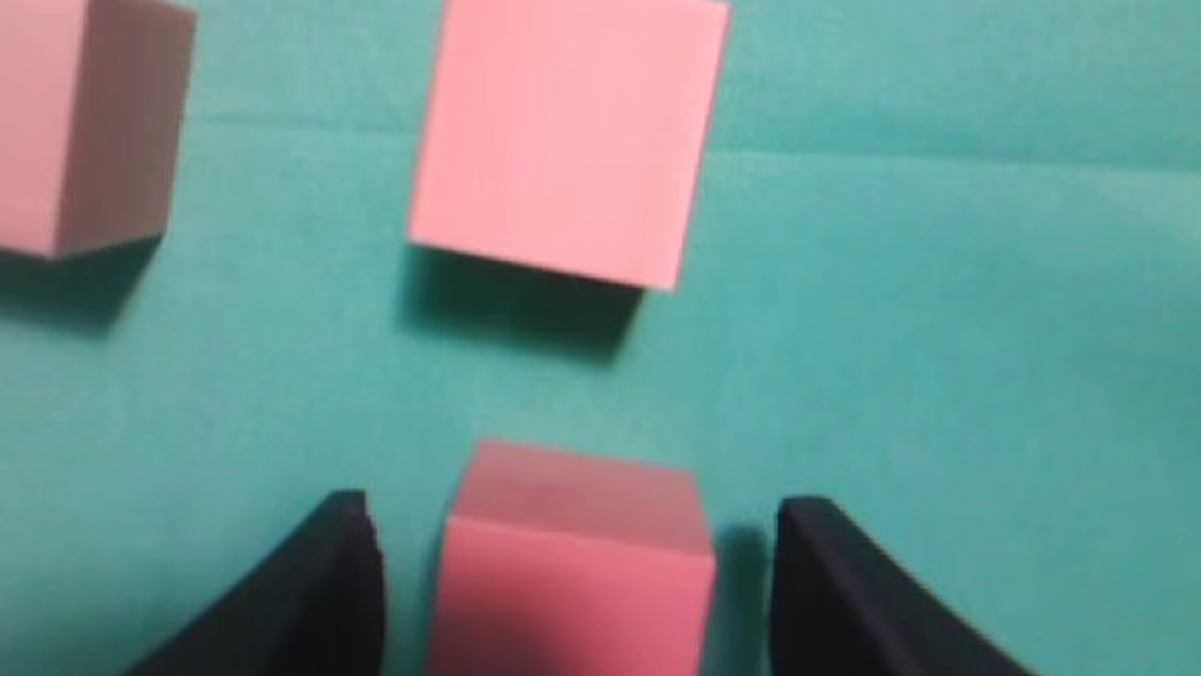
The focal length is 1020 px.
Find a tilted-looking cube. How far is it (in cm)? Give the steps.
Pixel: (578, 558)
Endpoints: (438, 600), (701, 643)
Span in the image = √((701 − 438)² + (643 − 600)²) = 266 px
True span ≈ 3.0 cm
Distance = focal length × true span / span in the image = 1020 × 3.0 / 266 = 11.5 cm
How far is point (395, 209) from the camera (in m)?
0.140
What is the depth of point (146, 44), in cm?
12.3
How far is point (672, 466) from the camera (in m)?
0.144
